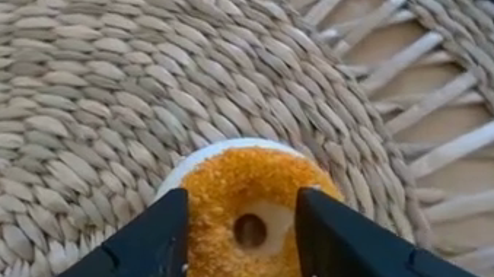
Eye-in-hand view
What distance is the orange-iced donut from the camera at (inches)? No need to be exact. Digits only. Answer: 5
